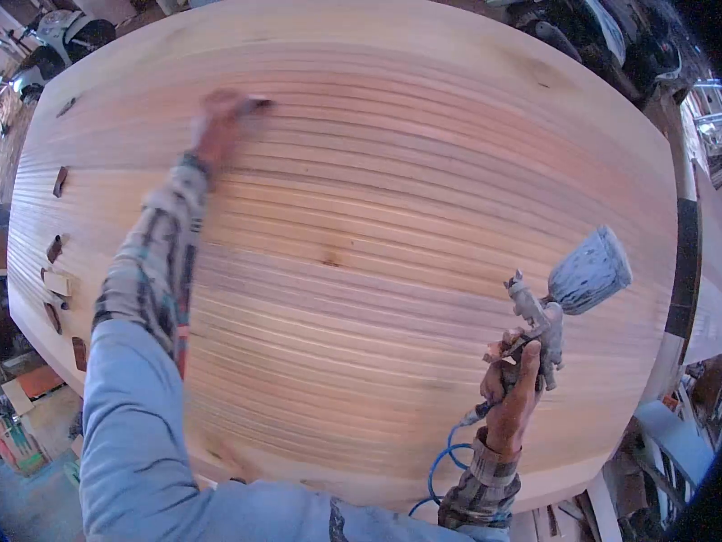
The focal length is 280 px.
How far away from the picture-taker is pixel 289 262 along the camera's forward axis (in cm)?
38.2

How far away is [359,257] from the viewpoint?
1.248ft

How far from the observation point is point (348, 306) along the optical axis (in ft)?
1.265

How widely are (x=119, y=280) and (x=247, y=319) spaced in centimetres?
20.8

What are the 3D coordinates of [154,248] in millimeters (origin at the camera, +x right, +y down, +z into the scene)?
(-225, -24, 241)

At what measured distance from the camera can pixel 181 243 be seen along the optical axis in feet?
0.924

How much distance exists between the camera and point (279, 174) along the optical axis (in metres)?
0.367

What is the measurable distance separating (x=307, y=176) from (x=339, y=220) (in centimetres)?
7.8

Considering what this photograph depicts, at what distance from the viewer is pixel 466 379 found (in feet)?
1.279

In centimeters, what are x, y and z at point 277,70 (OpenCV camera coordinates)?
(-12.2, -31.3, 33.3)

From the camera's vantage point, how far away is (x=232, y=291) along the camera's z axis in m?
0.386

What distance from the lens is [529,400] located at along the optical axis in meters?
0.251

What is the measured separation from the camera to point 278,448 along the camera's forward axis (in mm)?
420

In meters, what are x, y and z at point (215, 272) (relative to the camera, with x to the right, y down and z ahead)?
(-0.224, 0.003, 0.385)
